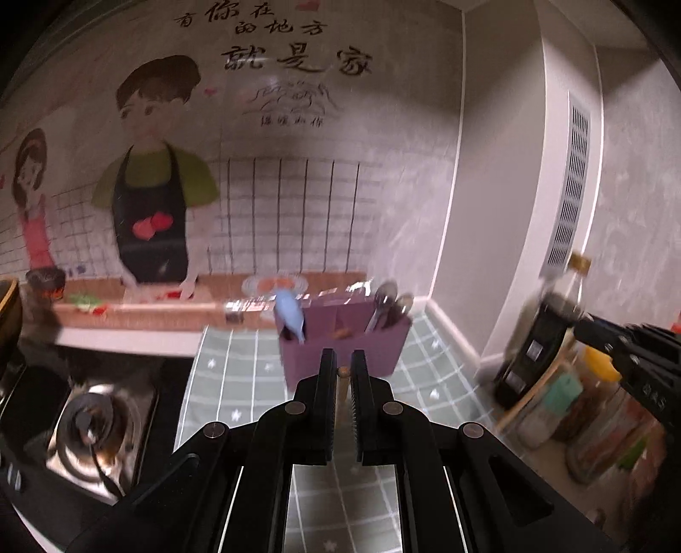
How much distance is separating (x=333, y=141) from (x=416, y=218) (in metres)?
0.201

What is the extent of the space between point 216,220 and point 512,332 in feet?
1.697

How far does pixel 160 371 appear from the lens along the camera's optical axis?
34.5cm

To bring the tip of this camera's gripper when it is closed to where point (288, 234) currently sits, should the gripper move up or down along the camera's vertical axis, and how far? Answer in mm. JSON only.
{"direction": "up", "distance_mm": 122}

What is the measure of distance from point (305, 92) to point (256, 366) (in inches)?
17.45

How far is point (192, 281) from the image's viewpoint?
0.420 metres

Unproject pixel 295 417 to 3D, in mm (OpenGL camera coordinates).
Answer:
(-14, -40, -73)

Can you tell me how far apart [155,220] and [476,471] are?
49.2cm

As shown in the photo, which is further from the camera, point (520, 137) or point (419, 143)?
point (419, 143)

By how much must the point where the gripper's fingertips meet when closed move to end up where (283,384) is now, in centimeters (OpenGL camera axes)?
(-9.0, -11.4, -24.6)

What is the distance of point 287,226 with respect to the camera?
41.4cm

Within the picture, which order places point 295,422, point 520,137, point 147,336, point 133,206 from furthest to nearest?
point 147,336 → point 133,206 → point 520,137 → point 295,422

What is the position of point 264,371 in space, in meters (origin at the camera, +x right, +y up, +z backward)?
(-0.125, -0.137, -0.397)

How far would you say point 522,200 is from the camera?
0.908 ft

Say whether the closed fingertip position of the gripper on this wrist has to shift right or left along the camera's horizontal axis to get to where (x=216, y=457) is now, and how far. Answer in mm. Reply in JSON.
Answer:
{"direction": "left", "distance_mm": 33}

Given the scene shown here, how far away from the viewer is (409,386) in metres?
0.390

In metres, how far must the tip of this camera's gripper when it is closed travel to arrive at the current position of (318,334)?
0.281

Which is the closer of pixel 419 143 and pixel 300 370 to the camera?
pixel 300 370

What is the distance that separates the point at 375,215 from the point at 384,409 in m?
0.395

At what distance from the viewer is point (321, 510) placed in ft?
0.686

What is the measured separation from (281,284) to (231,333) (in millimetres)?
135

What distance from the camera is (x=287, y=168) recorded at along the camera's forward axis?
1.209 ft

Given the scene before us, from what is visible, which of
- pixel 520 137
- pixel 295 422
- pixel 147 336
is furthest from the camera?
pixel 147 336

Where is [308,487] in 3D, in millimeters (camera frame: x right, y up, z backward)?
(-38, -231, -235)

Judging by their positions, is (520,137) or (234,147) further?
(234,147)

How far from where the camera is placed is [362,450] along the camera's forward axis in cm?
7.0

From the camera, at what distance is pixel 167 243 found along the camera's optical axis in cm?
37.7
